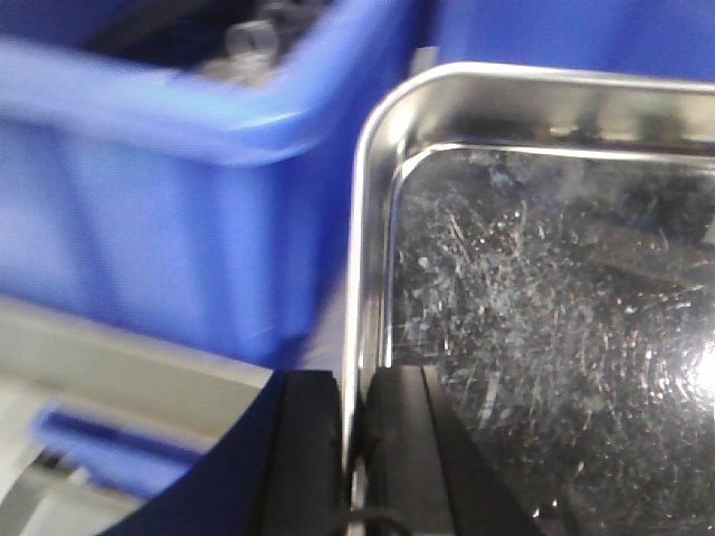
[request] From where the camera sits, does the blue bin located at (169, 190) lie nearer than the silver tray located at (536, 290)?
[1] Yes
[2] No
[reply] [2] No
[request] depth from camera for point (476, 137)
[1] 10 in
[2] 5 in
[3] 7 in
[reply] [3] 7 in
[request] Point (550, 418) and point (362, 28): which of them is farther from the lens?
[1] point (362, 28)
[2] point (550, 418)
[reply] [1] point (362, 28)
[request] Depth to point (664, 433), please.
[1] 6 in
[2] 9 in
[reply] [1] 6 in
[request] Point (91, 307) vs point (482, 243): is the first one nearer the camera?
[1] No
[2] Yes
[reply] [1] No
